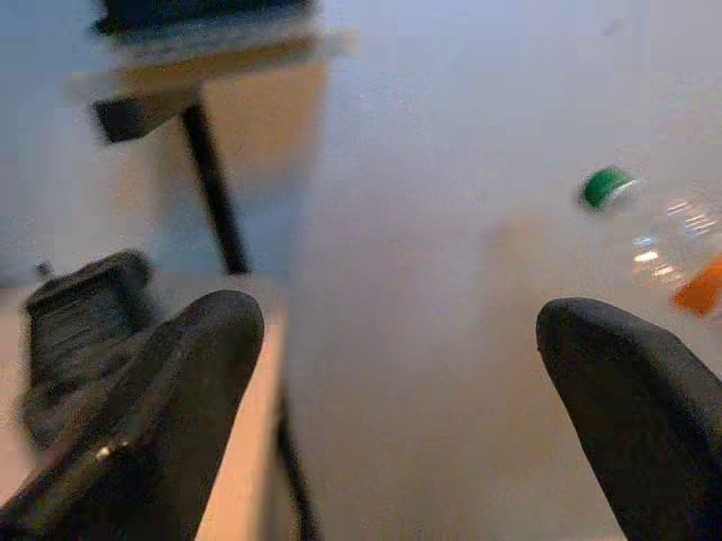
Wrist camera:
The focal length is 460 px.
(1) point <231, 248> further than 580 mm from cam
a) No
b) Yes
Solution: a) No
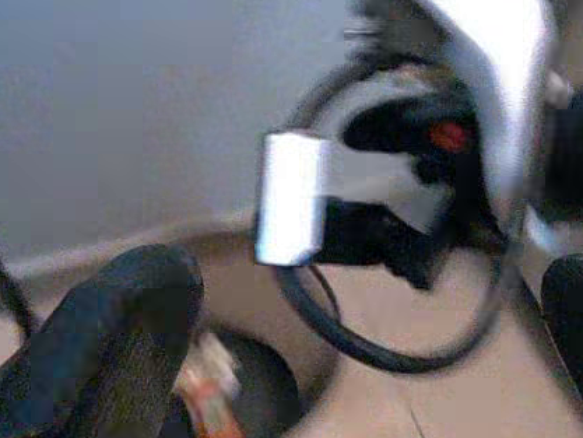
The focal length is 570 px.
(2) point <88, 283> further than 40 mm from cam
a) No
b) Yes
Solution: b) Yes
